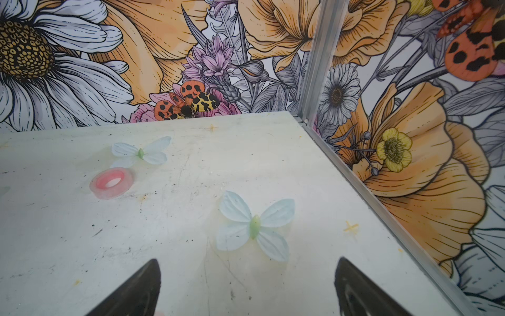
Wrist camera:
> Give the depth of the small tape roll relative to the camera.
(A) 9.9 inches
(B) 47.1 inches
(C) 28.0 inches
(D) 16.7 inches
(A) 9.9 inches
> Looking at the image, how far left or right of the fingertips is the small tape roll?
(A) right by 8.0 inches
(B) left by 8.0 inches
(B) left by 8.0 inches
